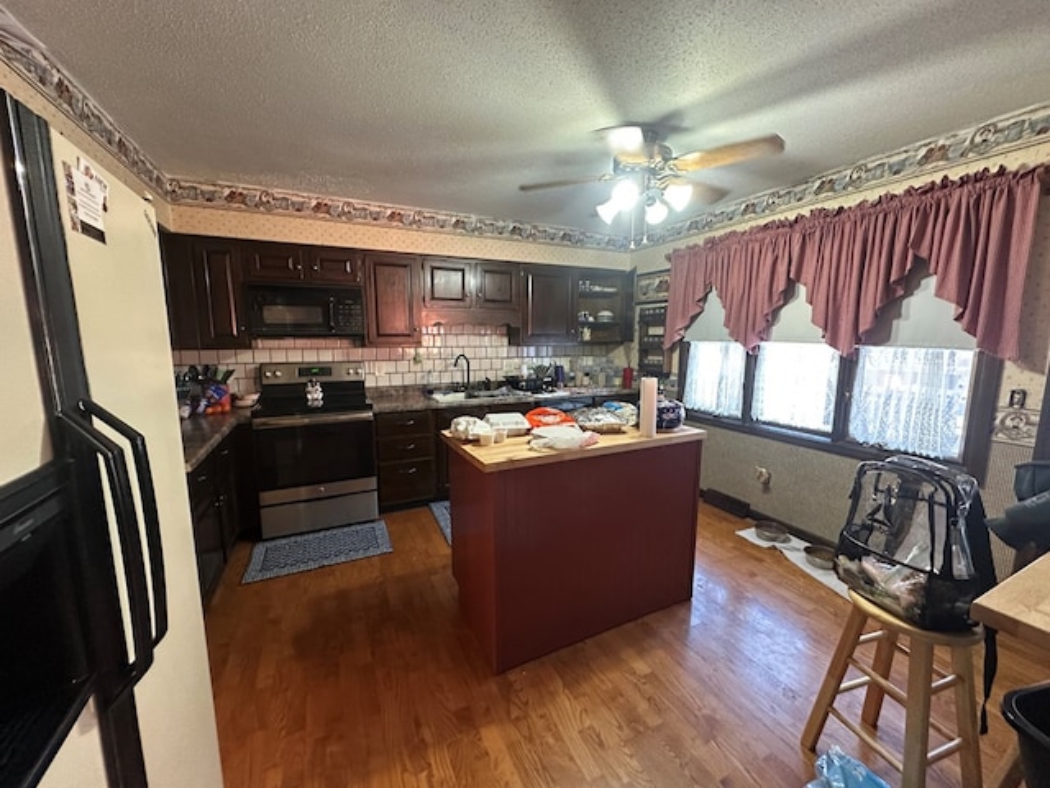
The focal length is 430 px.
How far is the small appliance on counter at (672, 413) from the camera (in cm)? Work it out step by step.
Edge pixels: (662, 395), (662, 432)
Real span ~ 18.4 cm
Apparent span = 432 - 395 = 37 px
Distance from the camera = focal length * real span / apparent span = 430 * 18.4 / 37 = 213.8 cm
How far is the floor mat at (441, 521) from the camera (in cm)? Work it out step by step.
Edge pixels: (432, 502), (449, 545)
Real span ~ 36.7 cm
Apparent span = sqrt((449 - 432)**2 + (545 - 502)**2) = 46 px
Distance from the camera = focal length * real span / apparent span = 430 * 36.7 / 46 = 343.1 cm
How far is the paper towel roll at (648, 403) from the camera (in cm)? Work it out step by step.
Edge pixels: (649, 377), (646, 437)
Real span ~ 29.0 cm
Apparent span = sqrt((649 - 646)**2 + (437 - 377)**2) = 60 px
Distance from the camera = focal length * real span / apparent span = 430 * 29.0 / 60 = 207.8 cm
